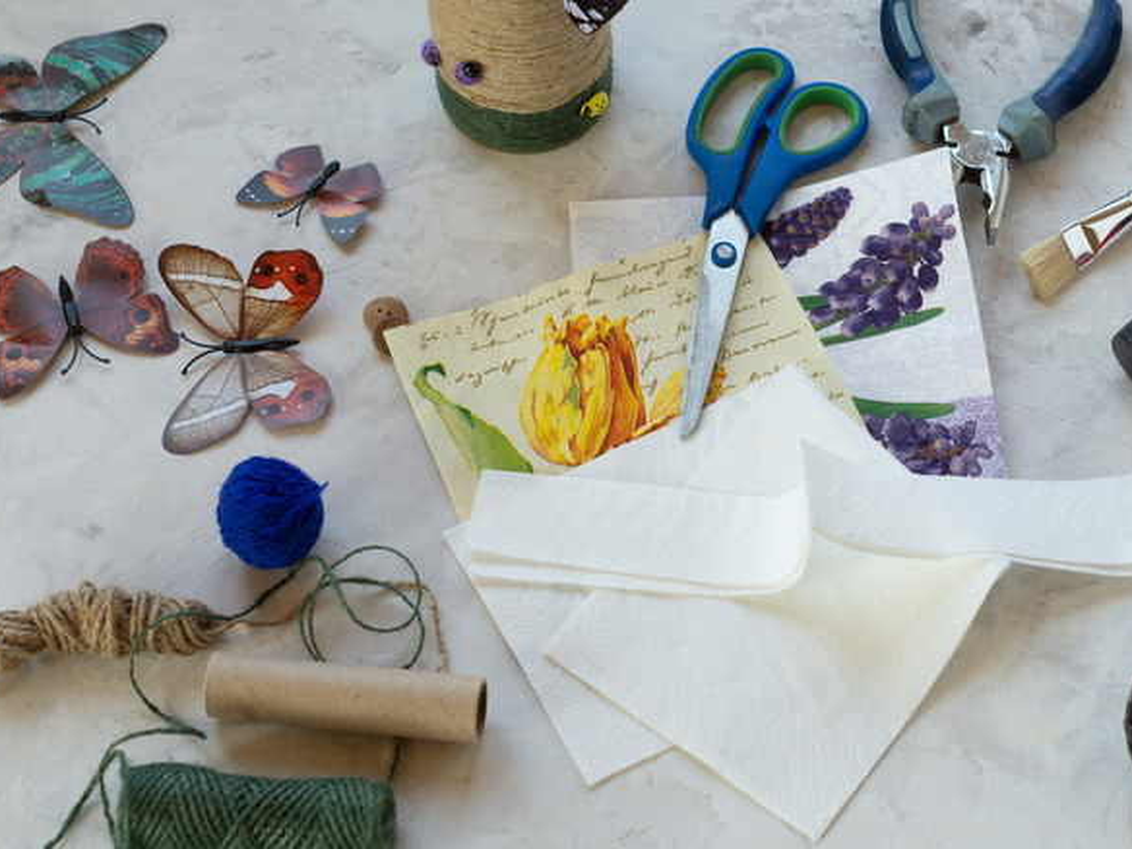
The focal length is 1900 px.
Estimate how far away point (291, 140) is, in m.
0.84
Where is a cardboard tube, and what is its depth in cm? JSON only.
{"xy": [345, 698], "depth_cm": 68.3}
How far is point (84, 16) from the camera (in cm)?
86.2
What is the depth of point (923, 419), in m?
0.77
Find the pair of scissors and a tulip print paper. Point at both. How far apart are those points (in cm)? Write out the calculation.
Pair of scissors: at (749, 190), depth ≈ 81.1 cm
Tulip print paper: at (588, 363), depth ≈ 78.3 cm
Gap in the image plane ≈ 10.0 cm
Depth gap = 81.1 - 78.3 = 2.8 cm
Straight-line distance = √(gap in the image plane² + depth gap²) = √(10.0² + 2.8²) = 10.4 cm
